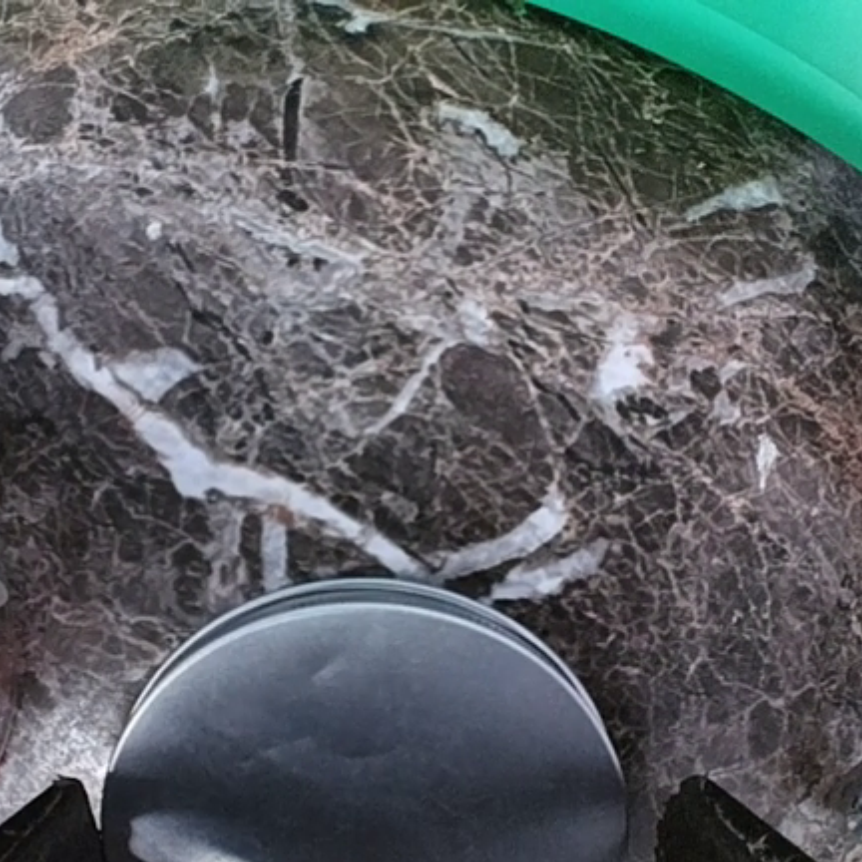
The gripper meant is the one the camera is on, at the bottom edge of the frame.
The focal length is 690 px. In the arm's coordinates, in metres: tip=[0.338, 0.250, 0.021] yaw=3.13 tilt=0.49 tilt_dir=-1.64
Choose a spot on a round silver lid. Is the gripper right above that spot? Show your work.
Round silver lid: at (350, 779)
Where the gripper would land: (380, 828)
Offset right in the picture ~ -0.004 m
Offset up in the picture ~ 0.010 m
Picture right, in the arm's axes = (cos(yaw), sin(yaw)) = (cos(3.13), sin(3.13)) = (-1.000, 0.012)
Picture up, in the arm's axes = (-sin(yaw), cos(yaw)) = (-0.012, -1.000)
Move = offset right * picture right + offset up * picture up = -0.004 * (-1.000, 0.012) + 0.010 * (-0.012, -1.000) = (0.004, -0.010) m
New position = tip + move = (0.338, 0.250) + (0.004, -0.010) = (0.342, 0.240) m
Distance to move = sqrt(0.004**2 + (-0.010)**2) = 0.011 m
Lined up (within 0.02 m)? 0.011 < 0.02, so yes
